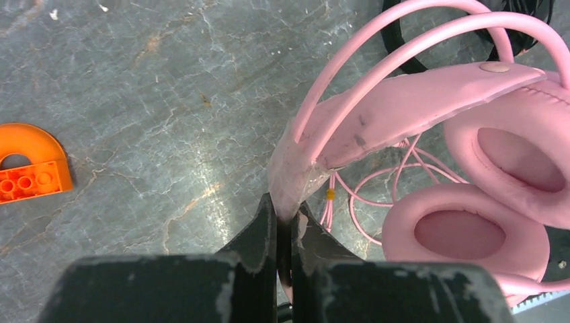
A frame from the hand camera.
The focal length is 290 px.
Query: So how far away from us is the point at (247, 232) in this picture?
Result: Looks like 9.3 centimetres.
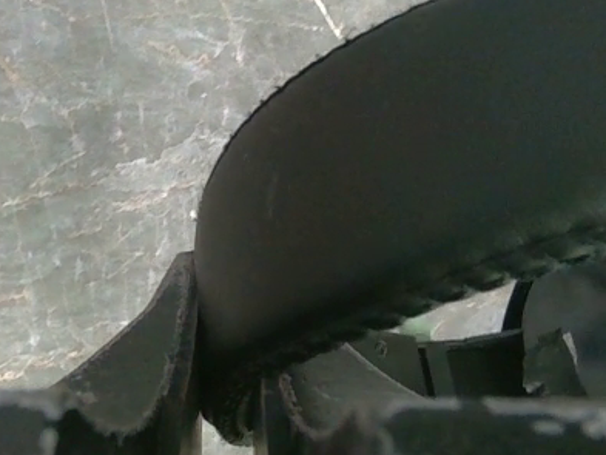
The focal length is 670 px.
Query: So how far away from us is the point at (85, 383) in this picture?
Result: Looks like 8.0 centimetres.
